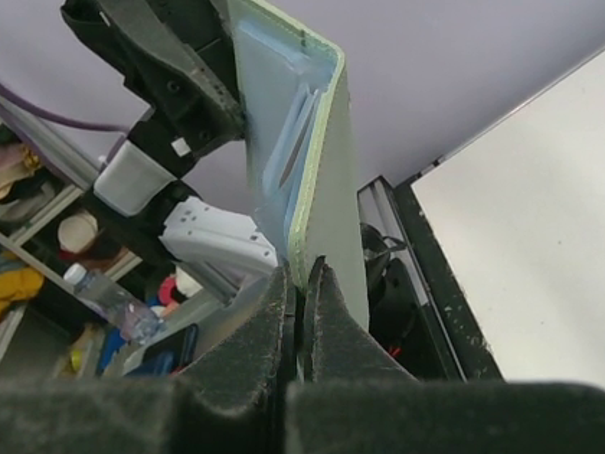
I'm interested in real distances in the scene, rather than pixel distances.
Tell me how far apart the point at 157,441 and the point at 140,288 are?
2792 millimetres

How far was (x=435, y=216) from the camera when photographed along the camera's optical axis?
695 mm

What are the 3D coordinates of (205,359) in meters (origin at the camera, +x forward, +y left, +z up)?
(0.090, 0.015, -0.021)

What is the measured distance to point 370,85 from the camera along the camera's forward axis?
0.758 meters

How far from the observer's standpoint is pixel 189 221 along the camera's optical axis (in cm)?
63.5

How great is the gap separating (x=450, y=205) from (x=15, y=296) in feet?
7.325

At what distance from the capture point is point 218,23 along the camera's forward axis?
28.1 cm

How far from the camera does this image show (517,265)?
55.8 centimetres

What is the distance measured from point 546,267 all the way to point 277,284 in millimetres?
471

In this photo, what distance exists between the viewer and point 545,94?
70.8 centimetres

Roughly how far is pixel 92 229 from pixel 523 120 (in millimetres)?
2030

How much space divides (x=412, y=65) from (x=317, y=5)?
0.496ft

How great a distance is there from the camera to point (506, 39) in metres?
0.732

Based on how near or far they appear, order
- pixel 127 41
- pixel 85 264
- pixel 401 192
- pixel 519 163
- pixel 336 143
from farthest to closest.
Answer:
pixel 85 264 > pixel 401 192 > pixel 519 163 > pixel 127 41 > pixel 336 143

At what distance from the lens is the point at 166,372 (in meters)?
0.828

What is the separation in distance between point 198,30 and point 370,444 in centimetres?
27.9

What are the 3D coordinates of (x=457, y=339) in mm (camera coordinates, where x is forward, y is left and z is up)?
(551, -152, -110)

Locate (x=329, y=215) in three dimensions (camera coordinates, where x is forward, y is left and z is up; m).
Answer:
(0.156, -0.008, 0.003)

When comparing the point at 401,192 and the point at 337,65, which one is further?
the point at 401,192

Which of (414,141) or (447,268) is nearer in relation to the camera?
(447,268)

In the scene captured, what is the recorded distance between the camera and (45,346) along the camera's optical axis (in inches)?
104.52

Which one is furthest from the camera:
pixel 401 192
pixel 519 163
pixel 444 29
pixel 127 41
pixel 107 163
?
pixel 401 192

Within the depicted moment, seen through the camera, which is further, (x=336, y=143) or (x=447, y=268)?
(x=447, y=268)
